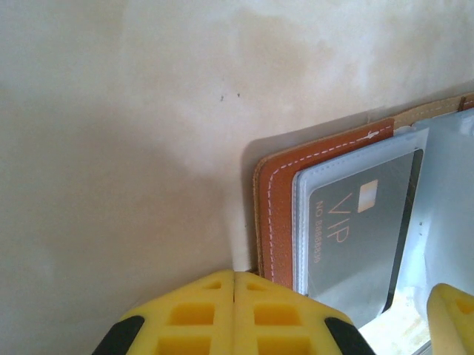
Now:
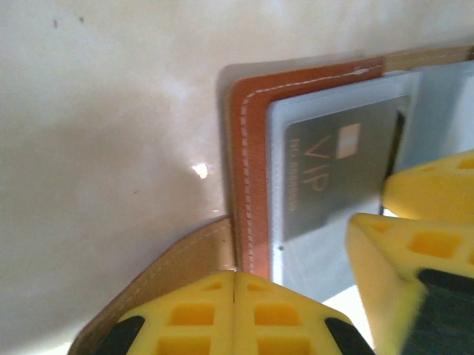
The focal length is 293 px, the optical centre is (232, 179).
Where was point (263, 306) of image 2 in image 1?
on the gripper
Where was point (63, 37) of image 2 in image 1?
[224, 107]
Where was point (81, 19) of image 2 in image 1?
[238, 94]
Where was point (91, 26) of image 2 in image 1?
[243, 99]
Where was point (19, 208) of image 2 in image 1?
[166, 239]
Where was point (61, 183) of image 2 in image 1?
[198, 219]
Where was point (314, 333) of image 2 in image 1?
on the gripper
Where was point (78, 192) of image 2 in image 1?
[208, 226]
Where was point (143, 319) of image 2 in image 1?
on the gripper
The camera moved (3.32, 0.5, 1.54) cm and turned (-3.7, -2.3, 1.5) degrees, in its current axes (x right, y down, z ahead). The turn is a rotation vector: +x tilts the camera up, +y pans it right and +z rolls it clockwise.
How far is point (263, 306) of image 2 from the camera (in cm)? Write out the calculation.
Match in image 1: it moves with the camera, so can't triangulate
Depth ≈ 7.0 cm
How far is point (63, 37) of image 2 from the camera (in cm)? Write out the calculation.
Match in image 1: (224, 107)
Lens distortion: small
With the camera's turn undone = (224, 107) rotated by (3.7, 2.3, -1.5) degrees = (234, 87)
Shift in x = 234 - 63 = 171 px
Pixels from centre = 234 - 232 = 2 px
Depth = (focal length × move right - pixels from centre × move ahead) / shift = (293 × 3.32 - 2 × 1.54) / 171 = (972.76 - 3.08) / 171 = 969.68 / 171 = 5.7 cm
